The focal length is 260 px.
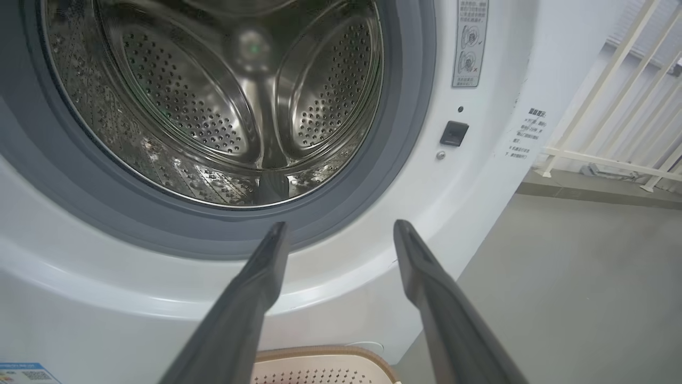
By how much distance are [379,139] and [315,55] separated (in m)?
0.359

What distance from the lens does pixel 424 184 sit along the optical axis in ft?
0.908

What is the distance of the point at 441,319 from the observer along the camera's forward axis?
0.215 feet

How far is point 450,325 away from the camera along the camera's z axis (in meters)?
0.063

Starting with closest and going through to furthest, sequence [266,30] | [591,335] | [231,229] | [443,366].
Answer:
[443,366] < [231,229] < [266,30] < [591,335]

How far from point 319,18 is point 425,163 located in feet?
1.271

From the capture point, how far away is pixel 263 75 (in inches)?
20.12

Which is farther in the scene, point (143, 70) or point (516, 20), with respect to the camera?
point (143, 70)

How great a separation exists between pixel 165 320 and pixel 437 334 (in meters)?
0.335

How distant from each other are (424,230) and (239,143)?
1.532 feet

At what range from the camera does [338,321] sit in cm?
36.7

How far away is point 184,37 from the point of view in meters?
0.453

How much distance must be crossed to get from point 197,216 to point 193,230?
3.2 centimetres

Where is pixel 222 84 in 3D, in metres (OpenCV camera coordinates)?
(-0.238, -0.246, 0.510)

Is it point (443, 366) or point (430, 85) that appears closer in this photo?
point (443, 366)

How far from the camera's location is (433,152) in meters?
0.256

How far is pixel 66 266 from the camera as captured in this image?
244 mm

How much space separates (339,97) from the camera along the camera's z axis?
561mm

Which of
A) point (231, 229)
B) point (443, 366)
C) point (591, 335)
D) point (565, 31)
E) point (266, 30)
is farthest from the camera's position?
point (591, 335)

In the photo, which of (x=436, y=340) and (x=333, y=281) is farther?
(x=333, y=281)

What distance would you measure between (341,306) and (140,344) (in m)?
0.253

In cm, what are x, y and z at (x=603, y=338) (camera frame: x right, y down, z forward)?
(74.9, 37.6, 70.4)

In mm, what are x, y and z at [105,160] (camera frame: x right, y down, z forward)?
(-248, -50, 262)
